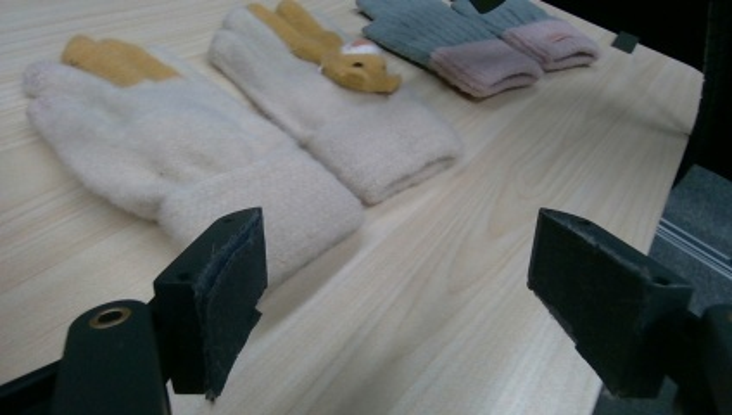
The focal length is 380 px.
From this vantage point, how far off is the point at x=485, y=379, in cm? 14.4 cm from the camera.
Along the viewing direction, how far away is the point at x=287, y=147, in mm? The point at x=287, y=147 sits about 188 mm away.
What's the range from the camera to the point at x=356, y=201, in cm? The point at x=356, y=201 sits about 17.3 cm away.
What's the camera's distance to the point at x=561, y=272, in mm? It's roughly 86 mm from the lens.
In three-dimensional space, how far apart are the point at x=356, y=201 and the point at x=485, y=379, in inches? Around 3.6 in.
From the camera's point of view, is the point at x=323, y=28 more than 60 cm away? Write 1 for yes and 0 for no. 0
